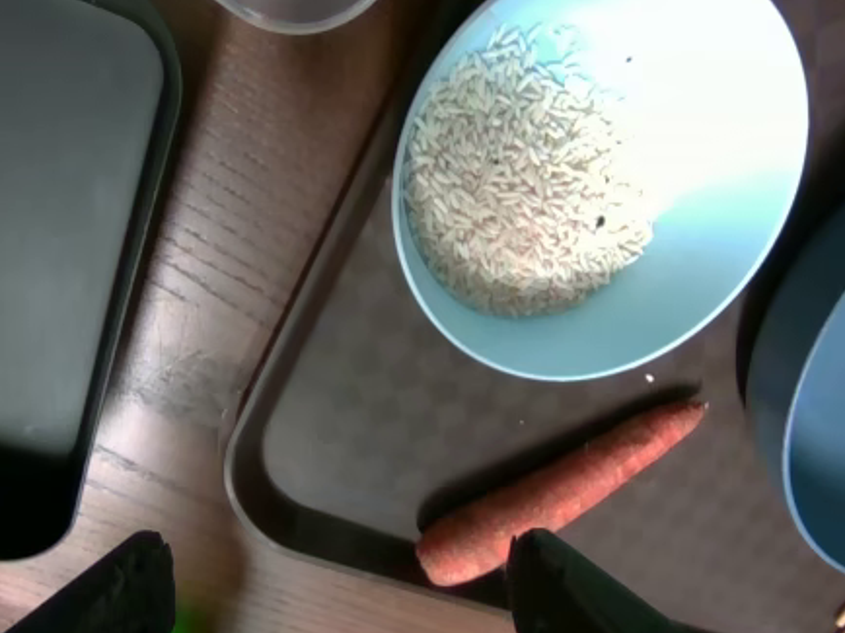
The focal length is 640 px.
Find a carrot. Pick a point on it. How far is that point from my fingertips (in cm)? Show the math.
Where the fingertips would meet: at (329, 563), depth ~ 9.5 cm
Carrot: at (546, 501), depth ~ 25.1 cm
Forward = object depth - fingertip depth = 25.1 - 9.5 = 15.6 cm
Right of the fingertips ~ 8.5 cm
Down from the fingertips ~ 3.1 cm
Total distance = sqrt(forward**2 + right**2 + down**2) = sqrt(15.6**2 + 8.5**2 + 3.1**2) = 18.0 cm
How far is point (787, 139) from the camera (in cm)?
17.7
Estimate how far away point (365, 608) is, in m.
0.30
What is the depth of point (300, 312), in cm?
22.9
